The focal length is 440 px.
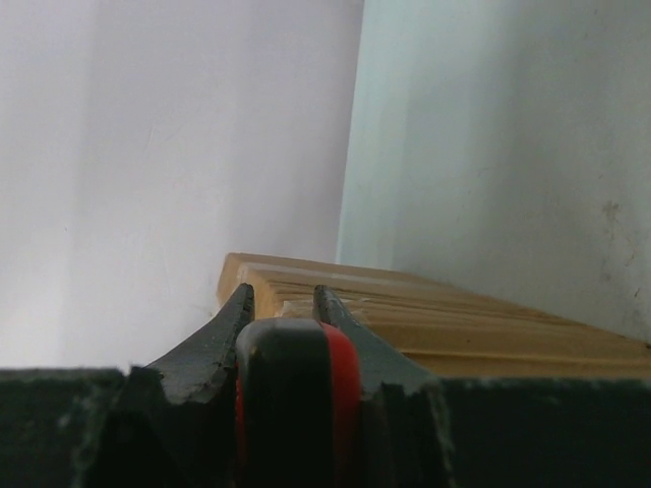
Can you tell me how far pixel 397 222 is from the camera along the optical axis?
0.562 meters

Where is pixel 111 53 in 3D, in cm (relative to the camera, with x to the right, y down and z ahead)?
(-35.7, -31.8, 69.6)

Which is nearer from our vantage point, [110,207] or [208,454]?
[208,454]

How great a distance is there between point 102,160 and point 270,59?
342 millimetres

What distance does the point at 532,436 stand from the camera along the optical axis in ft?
0.109

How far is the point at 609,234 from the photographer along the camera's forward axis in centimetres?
28.3

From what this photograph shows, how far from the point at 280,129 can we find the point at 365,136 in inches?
6.77

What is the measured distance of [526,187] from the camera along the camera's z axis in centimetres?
35.5

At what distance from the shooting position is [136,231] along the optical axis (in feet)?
2.343

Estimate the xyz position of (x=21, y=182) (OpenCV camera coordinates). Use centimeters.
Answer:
(-48.8, -9.9, 65.9)

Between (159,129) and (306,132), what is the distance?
26.0 centimetres

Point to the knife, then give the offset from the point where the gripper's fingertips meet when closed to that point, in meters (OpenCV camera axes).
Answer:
(300, 397), offset (0.010, 0.006, -0.081)

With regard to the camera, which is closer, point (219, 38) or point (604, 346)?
point (604, 346)

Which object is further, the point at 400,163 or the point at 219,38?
the point at 219,38

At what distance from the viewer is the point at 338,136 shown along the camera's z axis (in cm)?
81.9

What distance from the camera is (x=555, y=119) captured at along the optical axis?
335 mm

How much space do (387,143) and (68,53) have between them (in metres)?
0.536

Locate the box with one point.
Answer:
[463,326]

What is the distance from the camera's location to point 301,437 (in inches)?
2.64
